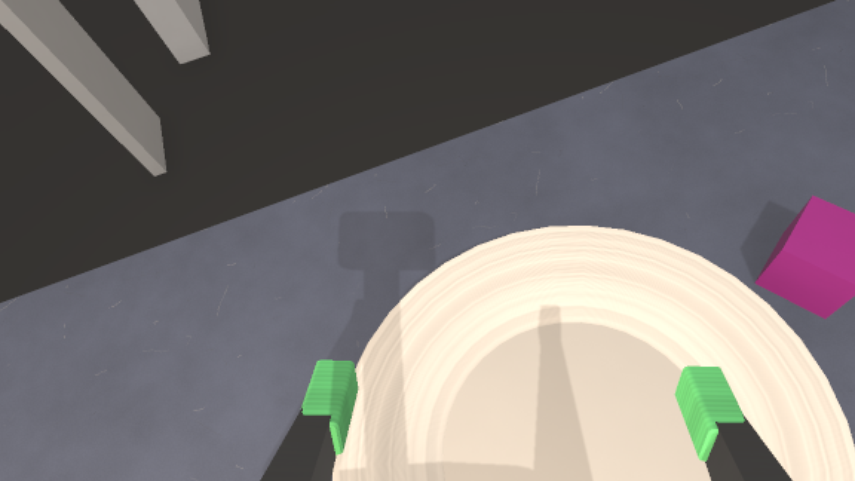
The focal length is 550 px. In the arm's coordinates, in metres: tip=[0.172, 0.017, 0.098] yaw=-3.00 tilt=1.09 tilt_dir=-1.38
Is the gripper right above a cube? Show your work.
Cube: at (823, 257)
Spot straight below the gripper: (524, 463)
Gap right in the image ≈ 0.137 m
Gap up in the image ≈ 0.085 m
Image right, in the arm's axes = (cos(yaw), sin(yaw)) = (cos(-3.00), sin(-3.00)) = (-0.990, -0.141)
Image up, in the arm's axes = (-sin(yaw), cos(yaw)) = (0.141, -0.990)
Move = gap right × image right + gap up × image up = 0.137 × (-0.990, -0.141) + 0.085 × (0.141, -0.990) = (-0.124, -0.103) m
Goal = tip + move = (0.172, 0.017) + (-0.124, -0.103) = (0.048, -0.086) m
Length of the move = √((-0.124)² + (-0.103)²) = 0.161 m
Lined up (within 0.02 m)? 0.161 ≥ 0.02, so no
